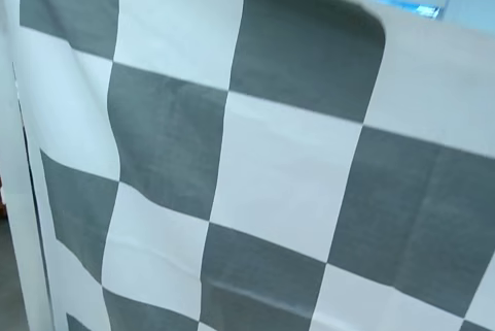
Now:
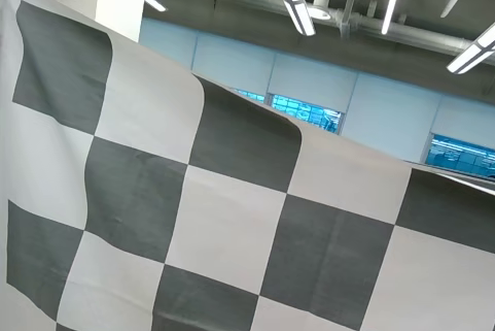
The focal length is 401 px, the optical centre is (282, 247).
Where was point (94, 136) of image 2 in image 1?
[113, 62]
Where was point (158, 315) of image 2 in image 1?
[207, 282]
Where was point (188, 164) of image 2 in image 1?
[229, 90]
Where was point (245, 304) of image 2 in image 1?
[309, 274]
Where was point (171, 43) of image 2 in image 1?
out of view
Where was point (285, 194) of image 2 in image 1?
[361, 125]
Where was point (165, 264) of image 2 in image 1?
[210, 222]
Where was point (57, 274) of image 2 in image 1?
[95, 233]
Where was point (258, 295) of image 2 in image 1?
[326, 263]
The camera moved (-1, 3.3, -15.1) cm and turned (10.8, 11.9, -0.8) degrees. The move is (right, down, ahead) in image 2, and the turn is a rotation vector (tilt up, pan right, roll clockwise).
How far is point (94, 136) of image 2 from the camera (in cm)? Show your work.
Same point in image 1: (113, 62)
Lens distortion: small
Corrected for the turn = (113, 62) rotated by (-10.8, -11.9, 0.8) degrees = (23, 129)
Disparity in x = 23 - 94 = -71 px
Pixels from centre = 23 - 282 = -259 px
Depth = (focal length * move right - pixels from centre * move ahead) / disparity = (401 * (-1) - (-259) * (-15.1)) / (-71) = (-401 - 3910.9) / (-71) = -4311.9 / (-71) = 60.7 cm
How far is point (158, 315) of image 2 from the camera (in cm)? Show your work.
Same point in image 1: (207, 282)
Lens distortion: small
Corrected for the turn = (207, 282) rotated by (-10.8, -11.9, 0.8) degrees = (110, 364)
Disparity in y = 364 - 315 = 49 px
Pixels from centre = 364 - 247 = 117 px
Depth = (focal length * move down - pixels from centre * move ahead) / disparity = (401 * 3.3 - 117 * (-15.1)) / 49 = (1323.3 - (-1766.7)) / 49 = 3090 / 49 = 63.1 cm
